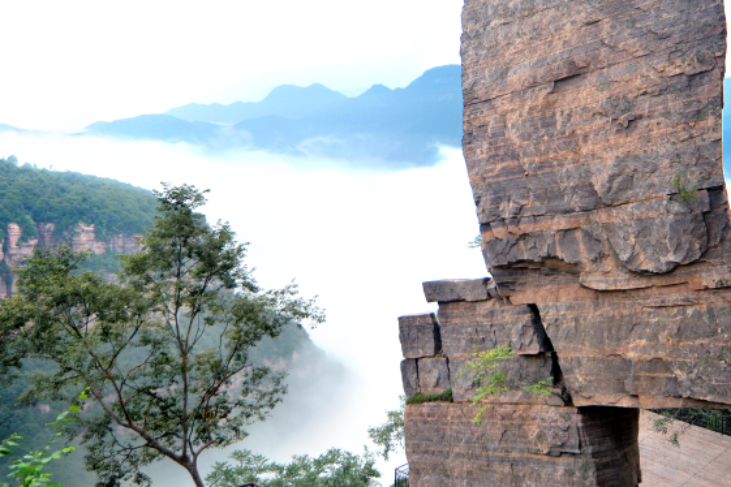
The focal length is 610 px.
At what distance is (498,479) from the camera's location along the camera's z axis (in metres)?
10.3

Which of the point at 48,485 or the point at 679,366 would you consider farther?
the point at 679,366

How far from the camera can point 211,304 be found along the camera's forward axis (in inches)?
397

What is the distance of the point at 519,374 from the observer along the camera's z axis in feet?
32.9

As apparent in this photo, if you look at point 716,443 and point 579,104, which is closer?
point 579,104

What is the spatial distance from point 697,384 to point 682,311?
3.03 ft

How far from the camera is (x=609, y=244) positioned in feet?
28.5

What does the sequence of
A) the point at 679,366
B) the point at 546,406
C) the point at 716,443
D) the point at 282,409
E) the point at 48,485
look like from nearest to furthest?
the point at 48,485, the point at 679,366, the point at 546,406, the point at 716,443, the point at 282,409

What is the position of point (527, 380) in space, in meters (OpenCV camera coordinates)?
(2.58, 2.13, 9.98)

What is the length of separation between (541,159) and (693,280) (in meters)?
2.65

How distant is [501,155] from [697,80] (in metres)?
2.99

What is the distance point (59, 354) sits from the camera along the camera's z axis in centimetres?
847

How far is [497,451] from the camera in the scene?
33.8ft

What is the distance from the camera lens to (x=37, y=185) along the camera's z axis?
50.8 metres

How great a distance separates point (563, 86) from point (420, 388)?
19.2ft

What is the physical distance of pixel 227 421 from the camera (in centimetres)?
1099

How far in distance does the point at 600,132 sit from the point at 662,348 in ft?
10.0

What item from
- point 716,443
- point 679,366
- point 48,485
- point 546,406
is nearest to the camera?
point 48,485

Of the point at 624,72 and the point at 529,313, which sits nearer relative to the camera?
the point at 624,72

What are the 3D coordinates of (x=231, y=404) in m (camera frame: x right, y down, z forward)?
(-2.20, 2.60, 10.50)

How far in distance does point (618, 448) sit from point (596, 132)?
196 inches

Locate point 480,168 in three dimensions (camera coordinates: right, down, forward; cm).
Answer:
(189, -126, 991)

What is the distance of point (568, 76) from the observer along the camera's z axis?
8.79 m
